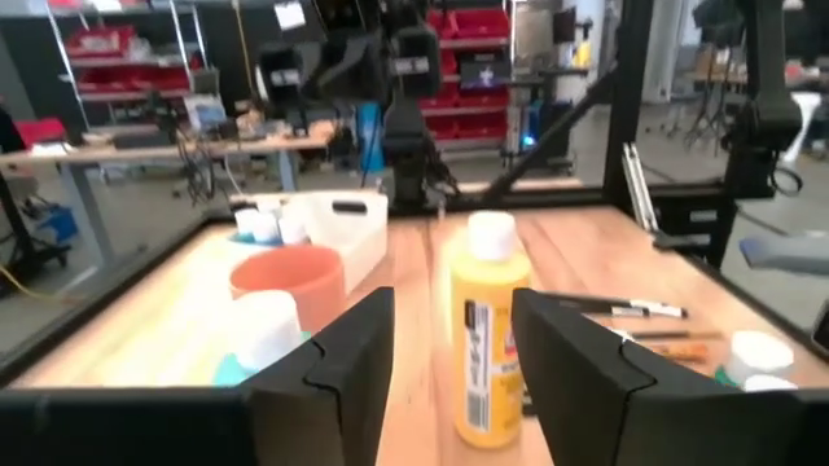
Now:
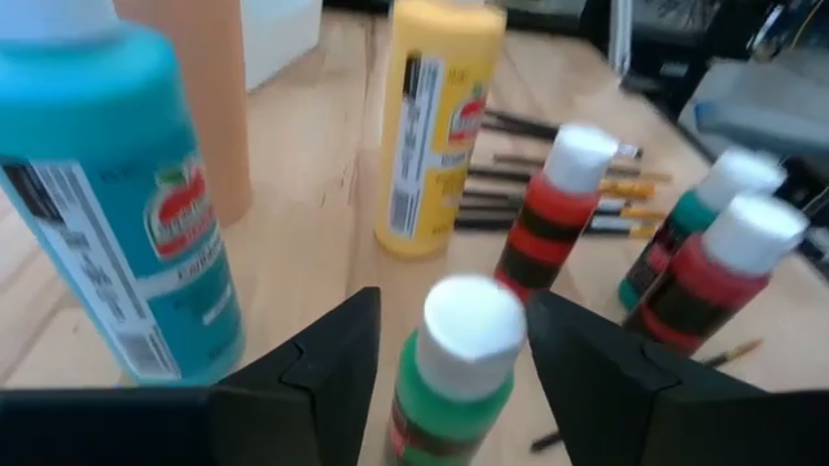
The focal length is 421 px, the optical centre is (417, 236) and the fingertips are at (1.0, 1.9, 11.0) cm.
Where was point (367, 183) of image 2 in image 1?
[443, 380]
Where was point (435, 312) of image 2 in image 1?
out of view
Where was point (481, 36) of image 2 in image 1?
[515, 283]
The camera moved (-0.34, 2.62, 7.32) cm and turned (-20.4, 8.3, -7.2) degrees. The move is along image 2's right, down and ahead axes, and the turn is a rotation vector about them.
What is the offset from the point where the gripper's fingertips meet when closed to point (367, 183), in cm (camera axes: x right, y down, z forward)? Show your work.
Match in image 1: (443, 380)
Lens distortion: small
With the camera's turn undone = (443, 380) rotated by (20.4, -8.3, 7.2) degrees = (373, 223)
Shift in y = 223 - 183 = 40 px
Pixels from centre = 223 - 236 = -13 px
Depth = (focal length · move down - pixels from centre · move ahead) / shift = (421 · 2.62 - (-13) · 7.32) / 40 = (1103.02 - (-95.16)) / 40 = 1198.18 / 40 = 30.0 cm
Right of the camera = (x - centre x) · depth / focal length = (367 - 417) · 30.0 / 421 = -3.6 cm
Down from the camera = (y - centre y) · depth / focal length = (183 - 236) · 30.0 / 421 = -3.8 cm
Offset = (right, down, depth) - fingertips = (-3.6, -3.8, 30.0) - (1.0, 1.9, 11.0) = (-4.6, -5.7, 19.0) cm
Between the fingers? no
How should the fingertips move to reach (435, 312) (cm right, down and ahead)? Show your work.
Match in image 1: out of view, so can't triangulate
Depth by eye ≈ 10.6 cm
Right of the camera = (x - centre x) · depth / focal length = (435 - 417) · 10.6 / 421 = 0.5 cm
Down from the camera = (y - centre y) · depth / focal length = (312 - 236) · 10.6 / 421 = 1.9 cm
Offset = (right, down, depth) - fingertips = (0.5, 1.9, 10.6) - (1.0, 1.9, 11.0) = (-0.5, 0.0, -0.4) cm
Between the fingers? yes
